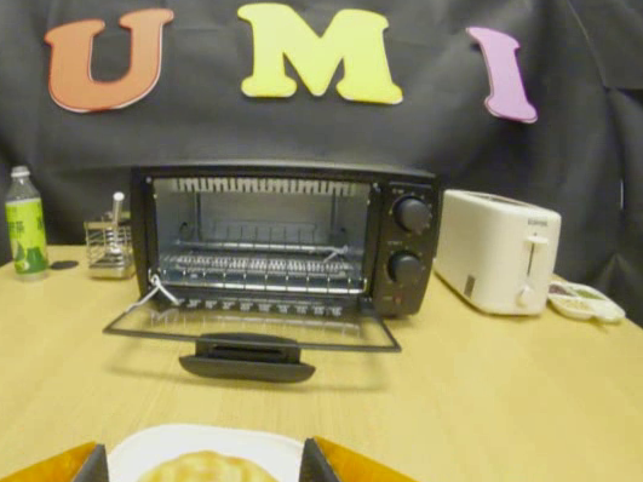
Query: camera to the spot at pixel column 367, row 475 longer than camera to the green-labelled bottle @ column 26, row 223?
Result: No.
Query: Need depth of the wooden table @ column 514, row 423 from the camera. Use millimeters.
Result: Approx. 261 mm.
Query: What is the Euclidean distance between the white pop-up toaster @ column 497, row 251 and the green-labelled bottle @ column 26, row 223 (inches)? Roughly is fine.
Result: Approx. 26 in.
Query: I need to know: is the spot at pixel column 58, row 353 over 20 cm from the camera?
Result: Yes.
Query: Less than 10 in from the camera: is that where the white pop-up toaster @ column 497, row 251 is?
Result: No.
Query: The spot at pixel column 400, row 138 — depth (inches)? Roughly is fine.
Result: Approx. 33 in.
